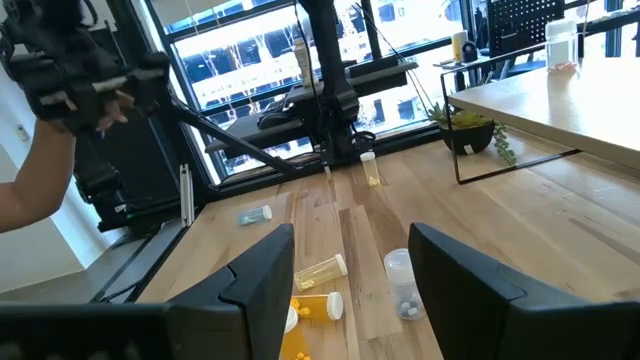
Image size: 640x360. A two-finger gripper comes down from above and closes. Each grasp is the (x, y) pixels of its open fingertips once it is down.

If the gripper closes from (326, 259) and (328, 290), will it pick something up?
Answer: Yes

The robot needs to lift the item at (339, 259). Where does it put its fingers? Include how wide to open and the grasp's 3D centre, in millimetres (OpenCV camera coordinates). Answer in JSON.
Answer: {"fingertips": [[296, 283], [352, 265]], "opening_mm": 71, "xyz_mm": [-4, 114, 393]}

